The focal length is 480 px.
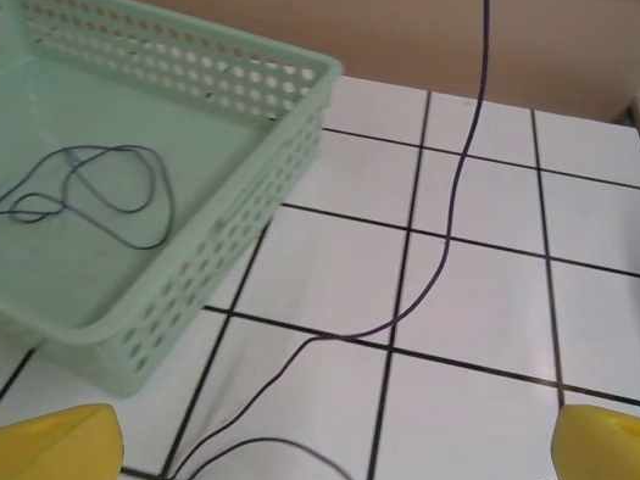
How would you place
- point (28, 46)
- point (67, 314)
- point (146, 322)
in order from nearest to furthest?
1. point (146, 322)
2. point (67, 314)
3. point (28, 46)

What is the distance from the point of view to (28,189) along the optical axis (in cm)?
35.5

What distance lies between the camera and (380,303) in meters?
0.307

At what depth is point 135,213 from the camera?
0.344 meters

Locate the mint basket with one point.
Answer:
[245, 240]

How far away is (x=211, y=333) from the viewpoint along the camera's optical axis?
0.287 m

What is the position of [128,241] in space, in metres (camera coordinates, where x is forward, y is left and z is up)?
(0.327, 0.129, -0.001)

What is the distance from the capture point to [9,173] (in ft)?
1.195

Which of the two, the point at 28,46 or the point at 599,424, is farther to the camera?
the point at 28,46

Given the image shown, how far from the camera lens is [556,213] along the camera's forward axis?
1.212 ft

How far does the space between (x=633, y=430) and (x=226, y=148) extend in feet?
1.177

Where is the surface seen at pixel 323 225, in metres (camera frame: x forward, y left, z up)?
(0.349, -0.003, 0.010)

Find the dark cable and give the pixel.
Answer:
(484, 43)

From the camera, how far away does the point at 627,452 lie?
7.1 centimetres

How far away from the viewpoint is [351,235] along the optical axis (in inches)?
13.53

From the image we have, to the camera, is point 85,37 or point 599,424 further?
point 85,37

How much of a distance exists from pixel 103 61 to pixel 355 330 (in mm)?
338

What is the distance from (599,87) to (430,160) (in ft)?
0.745

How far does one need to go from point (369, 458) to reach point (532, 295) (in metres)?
0.156
